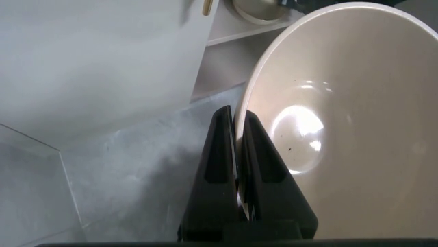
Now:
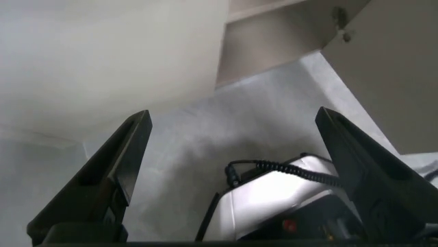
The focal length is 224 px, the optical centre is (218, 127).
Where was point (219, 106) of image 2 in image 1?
[191, 118]
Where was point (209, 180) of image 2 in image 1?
[185, 185]
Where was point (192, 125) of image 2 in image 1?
[168, 135]
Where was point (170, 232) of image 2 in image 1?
[149, 235]
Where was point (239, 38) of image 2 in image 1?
[209, 60]
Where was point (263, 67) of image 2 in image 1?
[230, 85]
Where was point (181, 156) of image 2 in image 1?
[158, 163]
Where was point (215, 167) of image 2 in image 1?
[189, 172]
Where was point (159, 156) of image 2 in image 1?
[137, 164]
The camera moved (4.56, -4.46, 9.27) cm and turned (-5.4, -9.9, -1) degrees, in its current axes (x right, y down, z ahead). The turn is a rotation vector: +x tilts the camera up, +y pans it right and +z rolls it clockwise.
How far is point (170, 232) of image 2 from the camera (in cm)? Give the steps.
Match in image 1: (149, 235)
Lens distortion: small
Corrected for the turn = (149, 235) rotated by (5.4, 9.9, 1) degrees = (190, 206)
Parallax in y = 206 - 232 = -26 px
Pixels from centre = 206 - 127 = 79 px
Depth = (focal length * move down - pixels from centre * move ahead) / parallax = (224 * (-4.46) - 79 * 9.27) / (-26) = (-999.04 - 732.33) / (-26) = -1731.37 / (-26) = 66.6 cm
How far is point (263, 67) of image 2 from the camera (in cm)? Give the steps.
Match in image 1: (230, 85)
Lens distortion: small
Corrected for the turn = (230, 85) rotated by (5.4, 9.9, 1) degrees = (271, 62)
Parallax in x = 271 - 263 = 8 px, too small to triangulate
Depth by eye ≈ 71.0 cm
